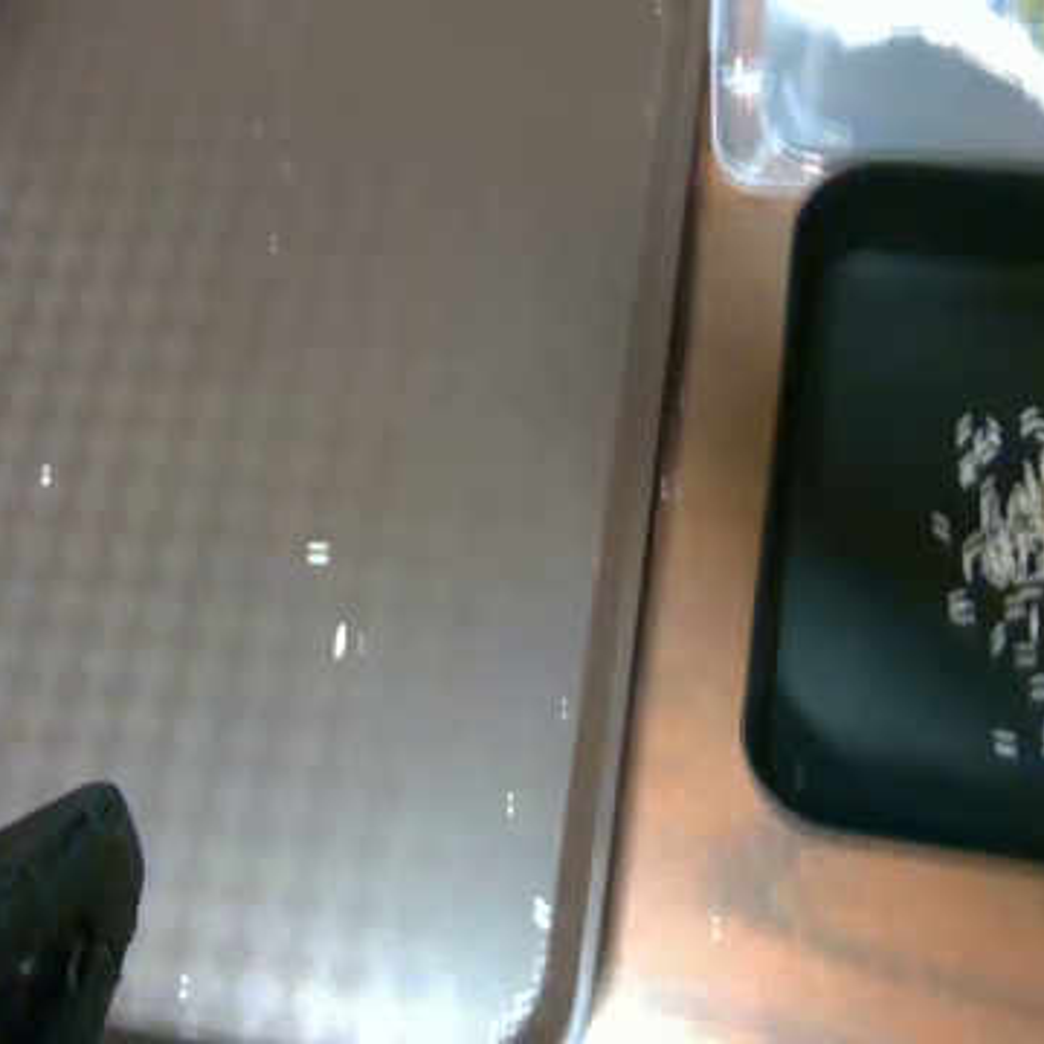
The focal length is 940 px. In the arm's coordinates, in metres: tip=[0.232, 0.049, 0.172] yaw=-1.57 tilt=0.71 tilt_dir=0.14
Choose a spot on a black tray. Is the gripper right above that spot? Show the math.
Black tray: pixel (961, 265)
Going straight down, the gripper lands at: (659, 809)
Offset right in the image ≈ 0.098 m
Offset up in the image ≈ 0.165 m
Image right, in the arm's axes = (cos(yaw), sin(yaw)) = (cos(-1.57), sin(-1.57)) = (0.001, -1.000)
Image up, in the arm's axes = (-sin(yaw), cos(yaw)) = (1.000, 0.001)
Move = offset right × image right + offset up × image up = 0.098 × (0.001, -1.000) + 0.165 × (1.000, 0.001) = (0.165, -0.098) m
New position = tip + move = (0.232, 0.049) + (0.165, -0.098) = (0.397, -0.049) m
Distance to move = √(0.165² + (-0.098)²) = 0.192 m
Lined up (within 0.02 m)? 0.192 ≥ 0.02, so no
